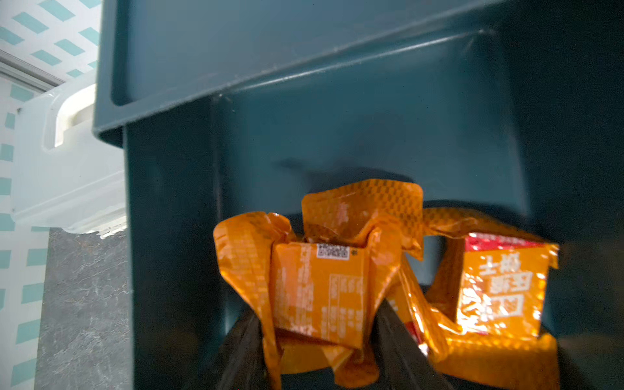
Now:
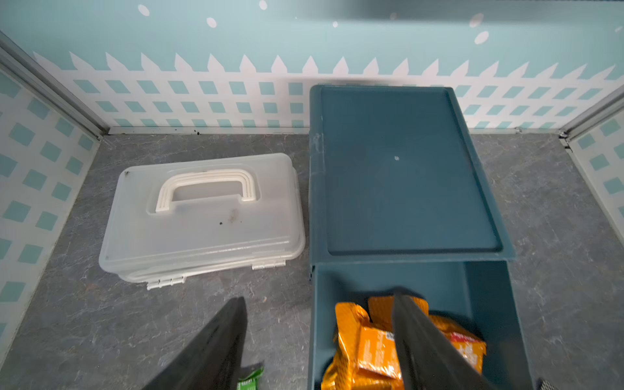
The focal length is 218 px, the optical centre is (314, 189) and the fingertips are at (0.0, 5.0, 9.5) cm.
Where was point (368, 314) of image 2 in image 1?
[293, 224]
